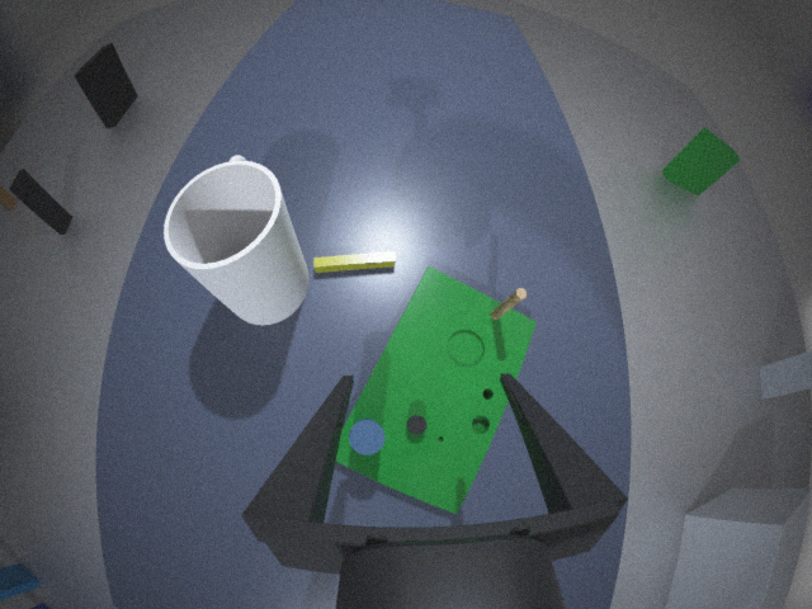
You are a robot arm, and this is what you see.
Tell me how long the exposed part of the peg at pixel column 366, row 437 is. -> Approximately 4 cm
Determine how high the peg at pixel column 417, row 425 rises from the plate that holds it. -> Approximately 1 cm
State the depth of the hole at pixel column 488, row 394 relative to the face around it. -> Approximately 1 cm
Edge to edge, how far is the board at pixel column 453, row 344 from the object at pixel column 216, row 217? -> Approximately 8 cm
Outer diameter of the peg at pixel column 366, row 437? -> Approximately 2 cm
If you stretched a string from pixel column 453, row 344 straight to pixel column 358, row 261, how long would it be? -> Approximately 10 cm
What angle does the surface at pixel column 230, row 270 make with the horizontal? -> Approximately 89 deg
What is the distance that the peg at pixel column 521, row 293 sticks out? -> Approximately 5 cm
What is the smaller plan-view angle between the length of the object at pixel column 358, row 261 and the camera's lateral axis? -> Approximately 8 deg
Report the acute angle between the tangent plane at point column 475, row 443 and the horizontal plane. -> Approximately 0 deg
